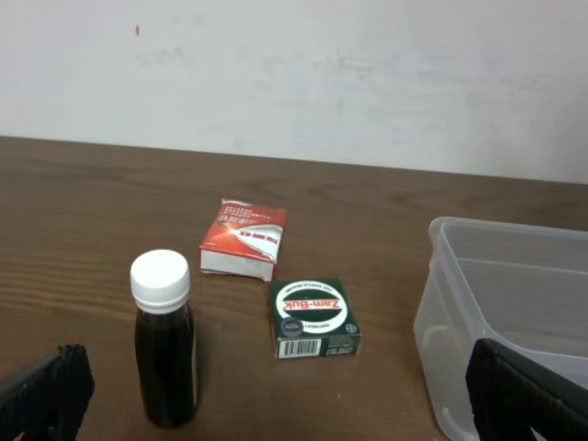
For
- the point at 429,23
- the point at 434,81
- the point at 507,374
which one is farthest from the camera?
the point at 434,81

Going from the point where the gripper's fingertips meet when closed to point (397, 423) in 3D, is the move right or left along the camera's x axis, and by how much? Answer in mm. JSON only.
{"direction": "right", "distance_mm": 74}

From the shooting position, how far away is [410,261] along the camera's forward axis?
0.42m

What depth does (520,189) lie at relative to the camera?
60.9cm

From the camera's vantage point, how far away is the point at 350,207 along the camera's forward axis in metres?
0.51

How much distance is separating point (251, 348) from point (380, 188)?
0.33 metres

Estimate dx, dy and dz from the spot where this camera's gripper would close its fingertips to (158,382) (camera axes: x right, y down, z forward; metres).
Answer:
(-0.069, 0.056, 0.121)

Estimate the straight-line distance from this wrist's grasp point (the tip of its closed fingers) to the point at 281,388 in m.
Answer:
0.20

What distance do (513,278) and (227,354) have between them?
225 mm

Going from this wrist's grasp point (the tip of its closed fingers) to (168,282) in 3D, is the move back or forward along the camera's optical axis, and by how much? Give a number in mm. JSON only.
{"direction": "forward", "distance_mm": 99}

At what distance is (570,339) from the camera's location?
0.34m

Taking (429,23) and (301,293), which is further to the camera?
(429,23)

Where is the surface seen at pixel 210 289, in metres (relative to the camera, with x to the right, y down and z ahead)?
(-0.075, 0.062, 0.352)

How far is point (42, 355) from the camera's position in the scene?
0.893 ft

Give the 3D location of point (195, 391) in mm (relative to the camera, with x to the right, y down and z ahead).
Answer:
(-62, 107, 244)

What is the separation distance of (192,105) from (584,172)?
603mm

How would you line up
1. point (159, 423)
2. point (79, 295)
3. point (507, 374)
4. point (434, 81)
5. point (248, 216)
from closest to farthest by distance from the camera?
point (507, 374) → point (159, 423) → point (79, 295) → point (248, 216) → point (434, 81)

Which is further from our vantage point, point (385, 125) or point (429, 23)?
point (385, 125)

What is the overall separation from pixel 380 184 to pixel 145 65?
14.63 inches

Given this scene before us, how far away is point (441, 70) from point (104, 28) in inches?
18.13

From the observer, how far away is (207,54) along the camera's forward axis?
53.9 centimetres

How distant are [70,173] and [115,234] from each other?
17.4 centimetres

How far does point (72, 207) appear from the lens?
1.447 feet

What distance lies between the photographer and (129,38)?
0.53 m

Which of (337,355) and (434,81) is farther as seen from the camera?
(434,81)

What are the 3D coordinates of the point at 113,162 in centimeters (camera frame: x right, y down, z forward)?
(-25.8, -8.3, 55.1)

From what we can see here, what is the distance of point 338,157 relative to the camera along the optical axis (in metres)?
0.62
